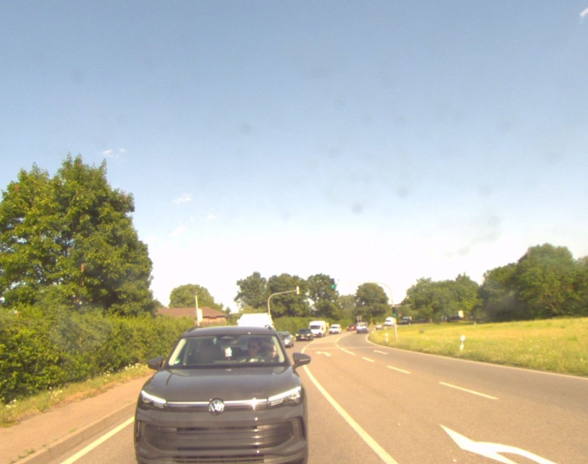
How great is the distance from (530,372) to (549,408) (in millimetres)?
7035

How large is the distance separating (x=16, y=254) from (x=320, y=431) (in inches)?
848

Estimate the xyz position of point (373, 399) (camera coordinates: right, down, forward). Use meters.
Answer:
(1.81, 3.84, 10.27)

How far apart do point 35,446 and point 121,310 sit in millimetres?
16691

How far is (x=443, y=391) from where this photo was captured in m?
11.2

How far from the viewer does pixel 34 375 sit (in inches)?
387

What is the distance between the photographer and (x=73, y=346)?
1254 centimetres

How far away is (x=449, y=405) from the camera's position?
936cm

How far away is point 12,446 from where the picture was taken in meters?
5.79

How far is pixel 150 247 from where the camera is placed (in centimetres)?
3265

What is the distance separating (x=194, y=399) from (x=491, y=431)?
4.94 metres

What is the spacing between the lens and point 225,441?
387cm

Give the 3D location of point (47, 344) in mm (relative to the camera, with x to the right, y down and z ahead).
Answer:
(-6220, 2764, 10880)

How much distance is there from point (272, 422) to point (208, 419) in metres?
0.63

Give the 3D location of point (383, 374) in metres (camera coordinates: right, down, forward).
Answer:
(3.02, 4.89, 15.50)

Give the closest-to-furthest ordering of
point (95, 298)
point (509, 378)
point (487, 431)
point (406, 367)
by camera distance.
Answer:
point (487, 431), point (509, 378), point (406, 367), point (95, 298)

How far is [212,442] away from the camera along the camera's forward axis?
152 inches

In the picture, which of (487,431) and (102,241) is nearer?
(487,431)

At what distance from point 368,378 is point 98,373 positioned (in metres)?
8.74

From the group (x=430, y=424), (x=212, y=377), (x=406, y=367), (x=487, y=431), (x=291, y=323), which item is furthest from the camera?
(x=291, y=323)

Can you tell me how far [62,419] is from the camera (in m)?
7.74

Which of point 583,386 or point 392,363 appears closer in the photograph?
point 583,386

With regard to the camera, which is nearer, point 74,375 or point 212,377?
point 212,377
